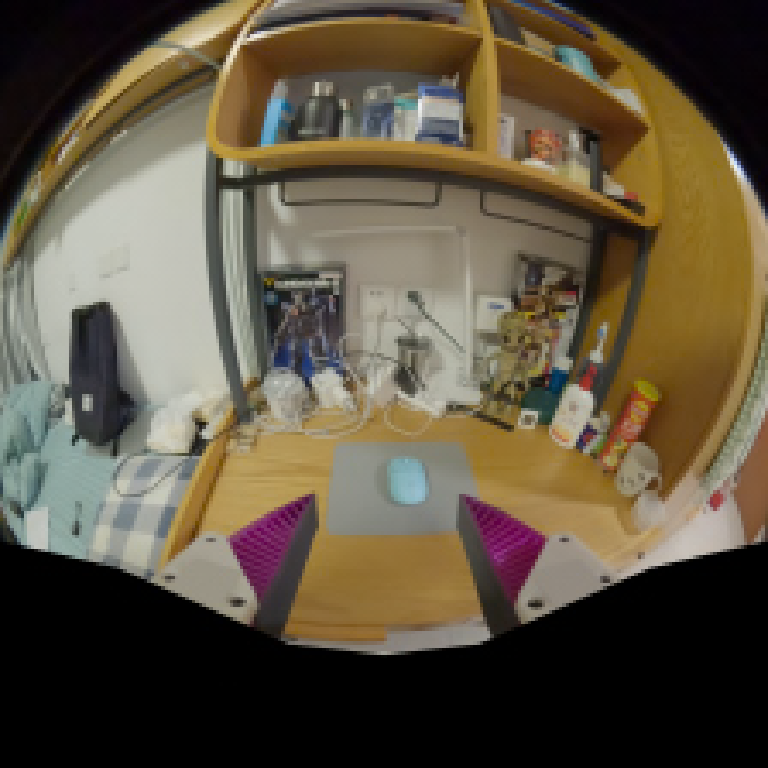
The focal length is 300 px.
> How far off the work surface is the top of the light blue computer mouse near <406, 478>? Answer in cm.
3.5 centimeters
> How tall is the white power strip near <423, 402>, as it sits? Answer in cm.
3.4 centimeters
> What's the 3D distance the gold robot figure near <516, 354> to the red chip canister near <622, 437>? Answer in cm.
33.2 centimeters
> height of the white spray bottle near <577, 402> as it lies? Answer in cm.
20.0 centimeters
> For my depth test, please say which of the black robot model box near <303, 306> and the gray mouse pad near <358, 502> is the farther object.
the black robot model box
